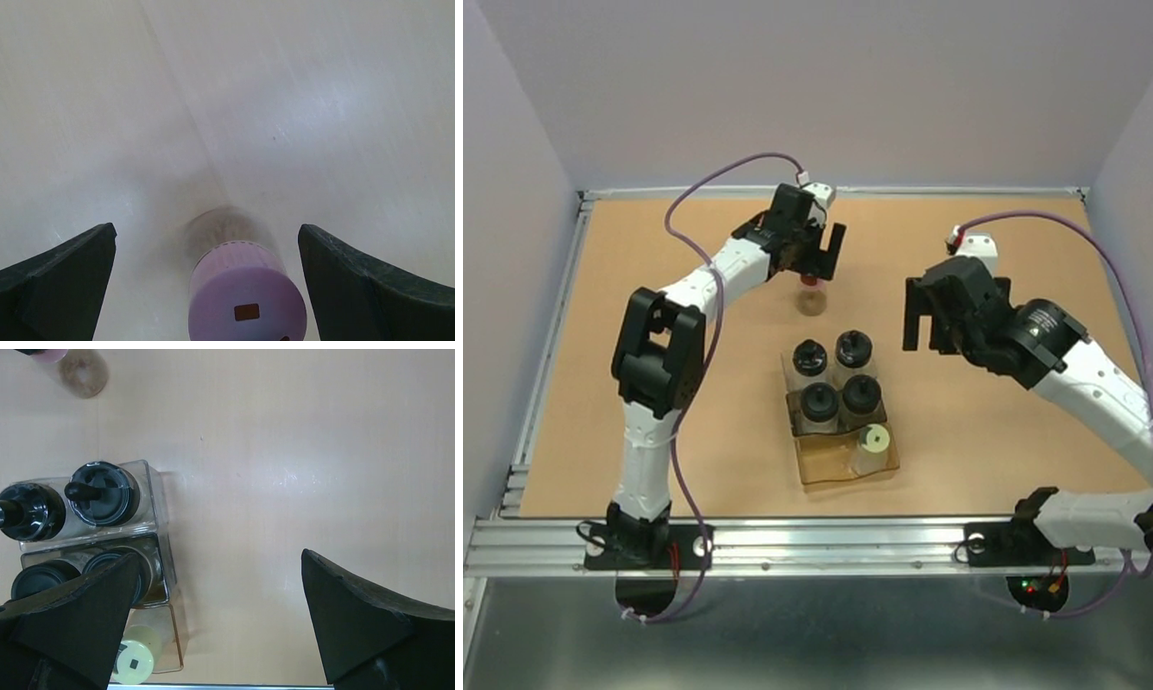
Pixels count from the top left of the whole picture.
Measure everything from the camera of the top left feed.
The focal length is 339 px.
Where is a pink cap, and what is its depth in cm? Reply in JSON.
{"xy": [247, 304], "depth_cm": 12.3}
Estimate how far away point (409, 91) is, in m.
0.224
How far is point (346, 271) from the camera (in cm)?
9.5
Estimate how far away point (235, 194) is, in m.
0.225
